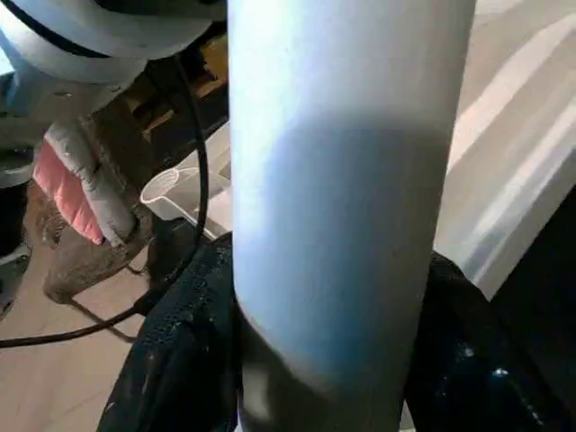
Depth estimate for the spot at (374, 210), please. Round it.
0.06m

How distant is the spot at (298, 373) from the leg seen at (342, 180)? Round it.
0.04m

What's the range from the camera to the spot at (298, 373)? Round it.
0.07m

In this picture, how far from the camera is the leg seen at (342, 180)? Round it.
0.06m

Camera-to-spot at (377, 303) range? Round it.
0.07m

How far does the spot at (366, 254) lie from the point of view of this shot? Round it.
0.06m

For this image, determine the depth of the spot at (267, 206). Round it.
0.06m

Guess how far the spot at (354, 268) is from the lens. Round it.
0.06m

